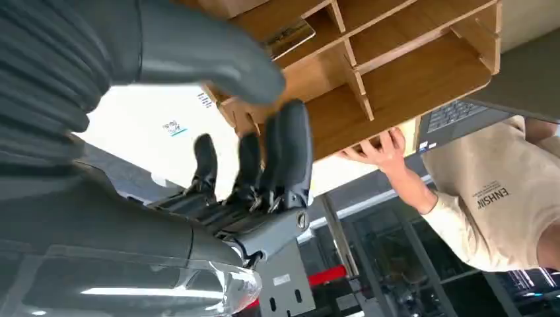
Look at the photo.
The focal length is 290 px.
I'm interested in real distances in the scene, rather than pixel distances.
**Can you measure the spot at pixel (393, 158) to the spot at pixel (315, 187)?**
~22.0 centimetres.

**Of the spot at pixel (315, 187) and the spot at pixel (425, 14), which lies nearer to the camera?**
The spot at pixel (425, 14).

**camera to the spot at pixel (451, 238) longer than camera to the spot at pixel (349, 160)?**
Yes.

**What's the extra depth of the spot at pixel (393, 158) beyond the spot at pixel (345, 86)?**
~29.5 centimetres.

**depth of the spot at pixel (471, 256)**
~78.2 centimetres.

